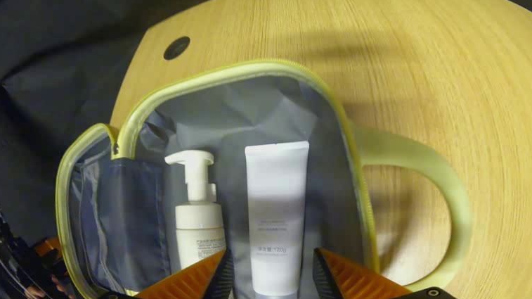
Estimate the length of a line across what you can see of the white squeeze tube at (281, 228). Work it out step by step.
True size ≈ 4.5 cm
Edges: (249, 230), (303, 227)
Apparent size = √((303 - 249)² + (230 - 227)²) = 54 px
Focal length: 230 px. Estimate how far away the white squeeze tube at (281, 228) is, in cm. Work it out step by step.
Depth = focal length × true size / apparent size = 230 × 4.5 / 54 = 19.2 cm
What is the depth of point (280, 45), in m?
0.253
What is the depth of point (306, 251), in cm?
17.7
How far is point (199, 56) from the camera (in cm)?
30.1
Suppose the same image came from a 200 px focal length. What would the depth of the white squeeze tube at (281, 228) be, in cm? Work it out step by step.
Depth = focal length × true size / apparent size = 200 × 4.5 / 54 = 16.7 cm
